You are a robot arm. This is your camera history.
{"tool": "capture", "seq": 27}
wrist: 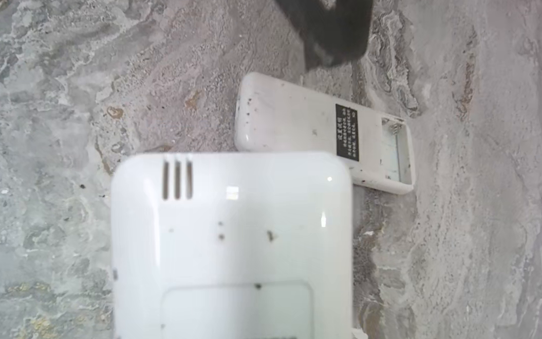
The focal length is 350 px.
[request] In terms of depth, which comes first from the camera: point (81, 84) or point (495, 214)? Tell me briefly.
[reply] Point (81, 84) is closer to the camera.
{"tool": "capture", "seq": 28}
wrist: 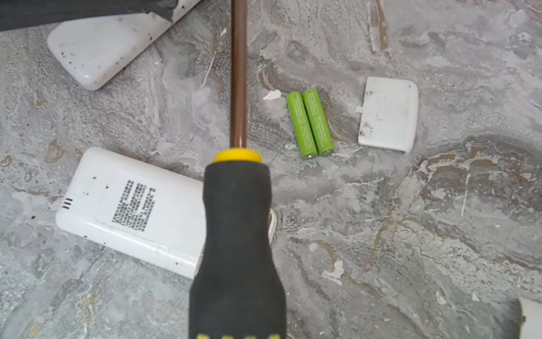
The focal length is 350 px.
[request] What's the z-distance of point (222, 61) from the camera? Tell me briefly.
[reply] Close to 25 centimetres.
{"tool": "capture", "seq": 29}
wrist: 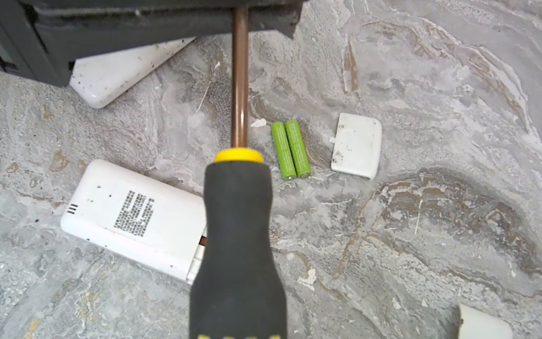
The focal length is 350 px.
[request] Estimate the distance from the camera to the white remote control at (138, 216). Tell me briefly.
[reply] Close to 22 centimetres.
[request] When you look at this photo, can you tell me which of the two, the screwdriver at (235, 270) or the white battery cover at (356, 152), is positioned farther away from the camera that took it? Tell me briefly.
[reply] The white battery cover is further.
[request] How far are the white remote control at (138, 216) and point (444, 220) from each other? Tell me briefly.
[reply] Just about 22 centimetres.
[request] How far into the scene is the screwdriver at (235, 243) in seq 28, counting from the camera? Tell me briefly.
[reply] Approximately 8 centimetres.
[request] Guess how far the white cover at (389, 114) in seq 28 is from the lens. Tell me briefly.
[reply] Roughly 24 centimetres.
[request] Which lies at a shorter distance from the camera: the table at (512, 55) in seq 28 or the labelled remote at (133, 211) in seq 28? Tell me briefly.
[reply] The labelled remote is the nearer one.
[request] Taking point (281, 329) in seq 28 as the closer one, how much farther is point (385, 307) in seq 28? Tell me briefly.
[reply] Roughly 13 centimetres.
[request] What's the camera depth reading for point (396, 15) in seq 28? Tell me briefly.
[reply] It's about 27 centimetres away.
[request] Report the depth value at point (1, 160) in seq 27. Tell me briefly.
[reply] 16 centimetres or so.
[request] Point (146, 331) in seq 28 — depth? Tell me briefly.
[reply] Point (146, 331) in seq 28 sits about 19 centimetres away.
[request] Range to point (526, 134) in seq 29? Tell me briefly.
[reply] Approximately 31 centimetres.
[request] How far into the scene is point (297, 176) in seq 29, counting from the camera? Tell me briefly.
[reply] About 26 centimetres from the camera.
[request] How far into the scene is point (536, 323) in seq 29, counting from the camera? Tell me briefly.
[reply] The depth is 25 centimetres.
